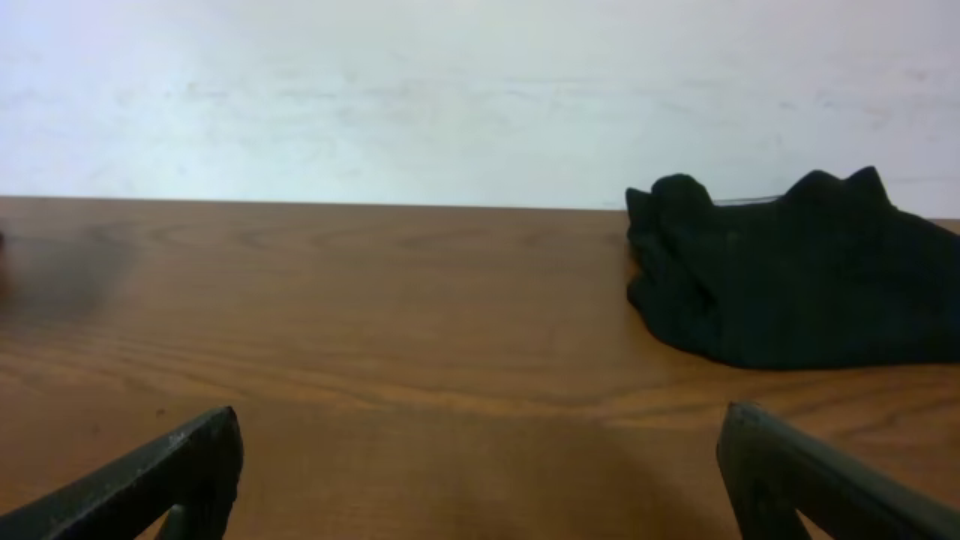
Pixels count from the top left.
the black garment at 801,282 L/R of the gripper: Right.
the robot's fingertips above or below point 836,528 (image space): Above.
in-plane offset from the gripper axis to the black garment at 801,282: Right 26.1 cm, down 10.1 cm.
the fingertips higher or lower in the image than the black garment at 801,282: Lower.
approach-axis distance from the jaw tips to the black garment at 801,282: 27.9 cm.
